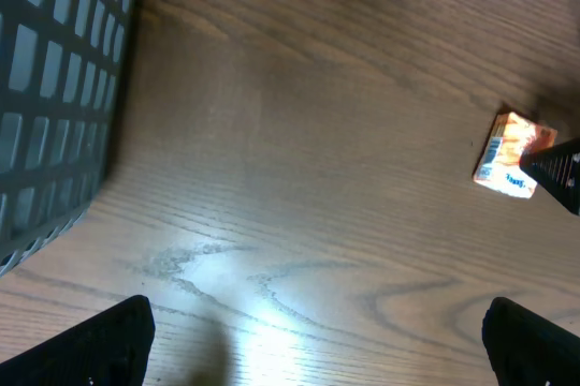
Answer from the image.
1. Relative to my gripper, is the orange packet on the left or the right?
right
2. Still short of the orange packet after the jaws advance 10 cm straight ahead? (Y/N)
Y
